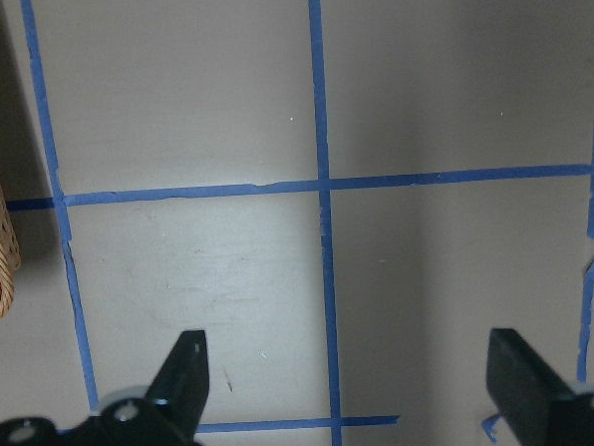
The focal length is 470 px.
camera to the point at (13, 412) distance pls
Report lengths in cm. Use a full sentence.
Measured from the camera, the point at (13, 412) is 46.7 centimetres away.

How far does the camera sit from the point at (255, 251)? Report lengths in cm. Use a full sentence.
From the lens, the point at (255, 251) is about 42.3 centimetres away.

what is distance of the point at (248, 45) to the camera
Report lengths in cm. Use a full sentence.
Seen from the camera, the point at (248, 45) lies at a depth of 38.7 centimetres.

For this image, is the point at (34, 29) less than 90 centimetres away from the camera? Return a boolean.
true

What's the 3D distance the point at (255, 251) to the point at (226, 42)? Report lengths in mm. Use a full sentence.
The distance of the point at (255, 251) from the point at (226, 42) is about 180 millimetres.

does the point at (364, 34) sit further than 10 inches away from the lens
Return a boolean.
true

